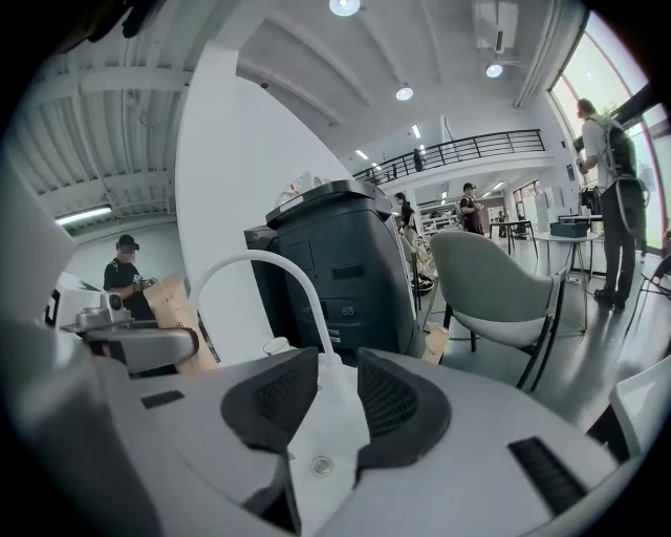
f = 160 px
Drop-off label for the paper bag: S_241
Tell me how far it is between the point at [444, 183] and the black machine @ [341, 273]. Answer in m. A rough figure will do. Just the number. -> 5.6
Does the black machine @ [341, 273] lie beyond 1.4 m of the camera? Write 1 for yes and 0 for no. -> 0
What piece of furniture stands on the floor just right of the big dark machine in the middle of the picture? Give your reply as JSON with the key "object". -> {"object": "chair"}
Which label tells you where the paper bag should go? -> The paper bag should go to the spot labelled S_241.
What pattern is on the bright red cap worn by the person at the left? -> The cap is black, not red.
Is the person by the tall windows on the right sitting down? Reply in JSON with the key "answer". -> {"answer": "no"}
